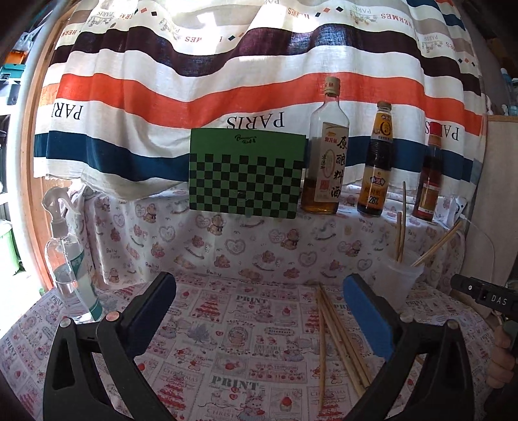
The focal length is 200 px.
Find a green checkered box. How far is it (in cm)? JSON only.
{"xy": [247, 175], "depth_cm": 29.1}
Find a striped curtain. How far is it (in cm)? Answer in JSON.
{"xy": [226, 81], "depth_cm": 29.2}
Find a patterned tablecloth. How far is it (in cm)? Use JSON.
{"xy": [226, 324], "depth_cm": 26.5}
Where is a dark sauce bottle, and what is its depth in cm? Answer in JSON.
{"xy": [377, 161], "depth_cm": 33.4}
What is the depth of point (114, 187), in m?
0.310
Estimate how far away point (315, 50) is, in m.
0.285
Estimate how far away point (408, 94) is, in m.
0.260
